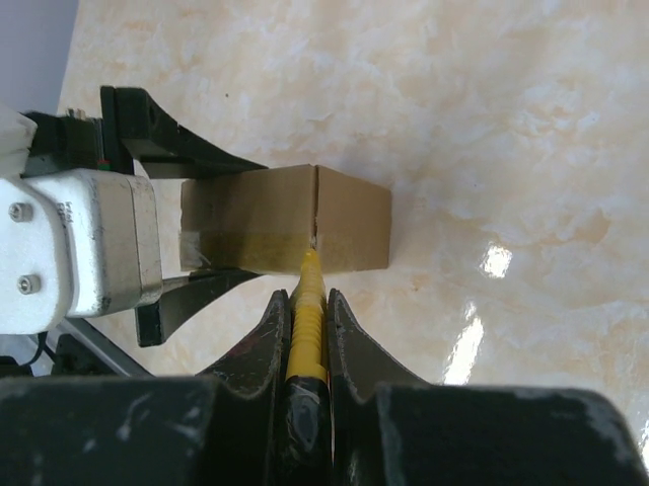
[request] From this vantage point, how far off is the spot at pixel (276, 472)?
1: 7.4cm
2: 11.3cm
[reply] 1
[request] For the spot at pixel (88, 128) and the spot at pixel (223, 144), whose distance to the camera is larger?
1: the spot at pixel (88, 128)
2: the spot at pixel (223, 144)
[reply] 2
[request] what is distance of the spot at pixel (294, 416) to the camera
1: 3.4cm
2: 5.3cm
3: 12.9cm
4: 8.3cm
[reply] 4
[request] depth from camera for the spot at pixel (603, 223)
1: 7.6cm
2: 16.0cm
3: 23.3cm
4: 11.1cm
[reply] 3
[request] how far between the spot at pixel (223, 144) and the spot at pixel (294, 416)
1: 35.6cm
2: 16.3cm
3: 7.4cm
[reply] 1
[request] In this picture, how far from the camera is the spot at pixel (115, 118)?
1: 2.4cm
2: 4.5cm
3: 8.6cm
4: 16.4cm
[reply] 4
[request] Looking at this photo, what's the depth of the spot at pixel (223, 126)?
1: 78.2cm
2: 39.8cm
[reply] 2
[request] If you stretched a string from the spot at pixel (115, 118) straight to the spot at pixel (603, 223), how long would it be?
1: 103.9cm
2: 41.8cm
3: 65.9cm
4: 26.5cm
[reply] 4
